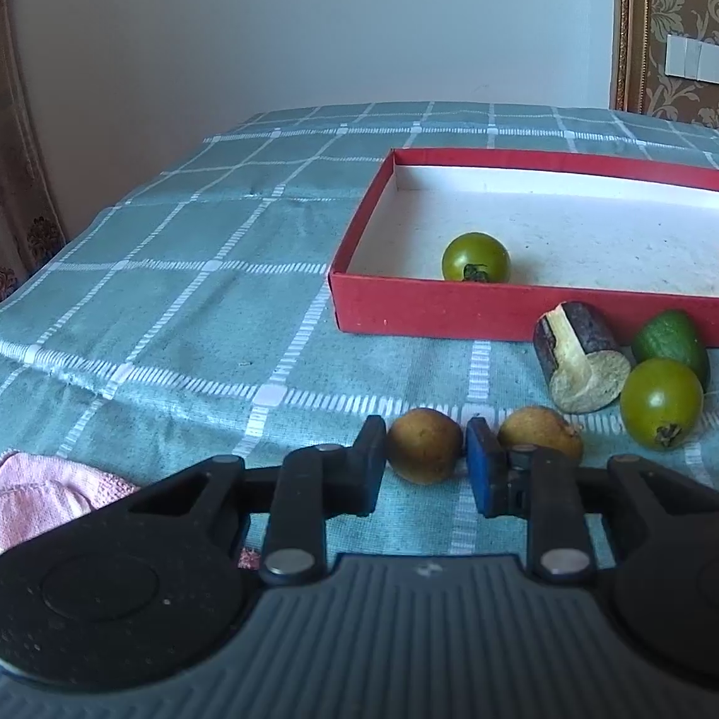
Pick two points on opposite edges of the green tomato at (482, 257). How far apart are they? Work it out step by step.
True size ≈ 3.3 cm
Opposite edges: (443, 257), (509, 257)
Size in the image = 509 - 443 = 66 px
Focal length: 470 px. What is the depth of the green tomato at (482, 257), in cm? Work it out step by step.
Distance = focal length × true size / size in the image = 470 × 3.3 / 66 = 23.5 cm
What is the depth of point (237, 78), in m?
0.776
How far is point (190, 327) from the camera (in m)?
0.240
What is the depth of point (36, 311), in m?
0.258
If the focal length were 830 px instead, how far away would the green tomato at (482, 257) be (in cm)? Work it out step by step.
Distance = focal length × true size / size in the image = 830 × 3.3 / 66 = 41.5 cm
